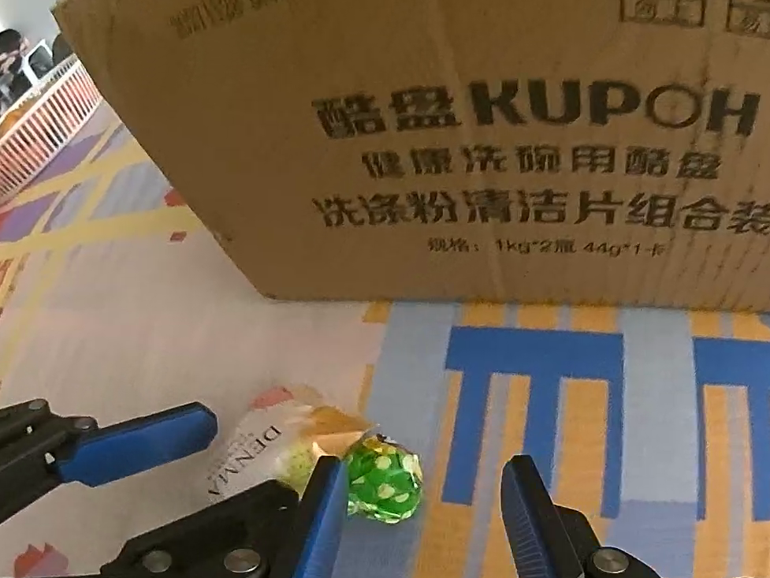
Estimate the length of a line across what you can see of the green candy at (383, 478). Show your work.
Actual size ~ 2.4 cm
Edges: (383, 438), (383, 521)
Apparent size = 521 - 438 = 83 px
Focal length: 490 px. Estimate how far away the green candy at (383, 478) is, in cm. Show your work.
Distance from the camera = focal length * actual size / apparent size = 490 * 2.4 / 83 = 14.2 cm
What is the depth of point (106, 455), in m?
0.128
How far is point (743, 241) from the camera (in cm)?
11.4
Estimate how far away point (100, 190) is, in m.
0.324
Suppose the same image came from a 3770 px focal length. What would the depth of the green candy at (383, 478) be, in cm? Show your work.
Distance from the camera = focal length * actual size / apparent size = 3770 * 2.4 / 83 = 109.0 cm
